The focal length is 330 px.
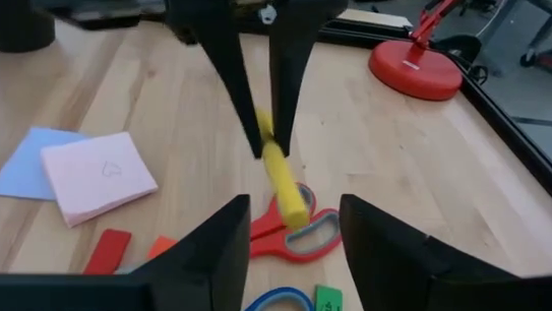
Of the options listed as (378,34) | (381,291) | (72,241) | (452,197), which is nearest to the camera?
(381,291)

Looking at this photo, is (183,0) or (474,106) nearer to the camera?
(183,0)

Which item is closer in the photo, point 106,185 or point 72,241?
point 72,241

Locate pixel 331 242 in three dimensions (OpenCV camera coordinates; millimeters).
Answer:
(48, 75, 290)

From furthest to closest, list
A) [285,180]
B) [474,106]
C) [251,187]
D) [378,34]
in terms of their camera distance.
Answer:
[378,34], [474,106], [251,187], [285,180]

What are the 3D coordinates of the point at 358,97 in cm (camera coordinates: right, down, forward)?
(11.7, -8.4, 47.5)

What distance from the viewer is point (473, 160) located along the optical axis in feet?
1.381

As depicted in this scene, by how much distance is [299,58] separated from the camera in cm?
15.3

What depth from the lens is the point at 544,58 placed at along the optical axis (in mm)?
2946

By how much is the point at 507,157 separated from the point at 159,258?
0.497 m

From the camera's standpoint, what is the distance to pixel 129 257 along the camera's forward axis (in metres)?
0.248

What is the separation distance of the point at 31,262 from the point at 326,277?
22.3 cm

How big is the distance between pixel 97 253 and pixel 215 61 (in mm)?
182

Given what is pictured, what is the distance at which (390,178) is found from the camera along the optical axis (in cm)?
36.8

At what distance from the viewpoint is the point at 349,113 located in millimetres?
442

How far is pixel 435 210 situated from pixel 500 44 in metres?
3.640

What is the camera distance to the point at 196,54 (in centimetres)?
47.4

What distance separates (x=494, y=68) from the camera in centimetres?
280.1

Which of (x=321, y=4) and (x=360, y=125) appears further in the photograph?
(x=360, y=125)

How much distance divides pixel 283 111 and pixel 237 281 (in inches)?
3.82

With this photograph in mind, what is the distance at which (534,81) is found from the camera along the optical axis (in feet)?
9.012

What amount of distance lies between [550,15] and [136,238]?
3667 mm

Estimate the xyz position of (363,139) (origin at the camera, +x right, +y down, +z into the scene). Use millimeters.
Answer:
(106, -19, 406)
